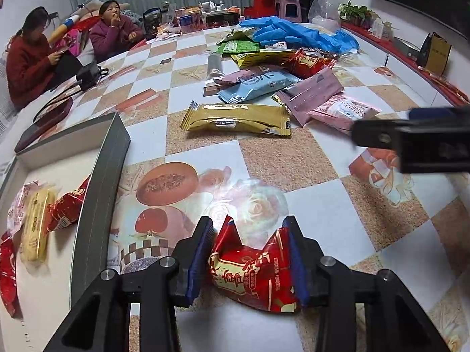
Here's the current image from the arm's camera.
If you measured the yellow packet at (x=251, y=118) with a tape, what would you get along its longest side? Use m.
0.097 m
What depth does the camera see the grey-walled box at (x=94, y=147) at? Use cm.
17.9 cm
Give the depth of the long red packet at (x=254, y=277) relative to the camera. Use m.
0.089 m
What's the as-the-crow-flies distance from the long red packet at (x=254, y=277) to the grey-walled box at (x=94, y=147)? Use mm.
207 mm
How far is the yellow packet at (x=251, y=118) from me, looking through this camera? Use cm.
17.5 cm
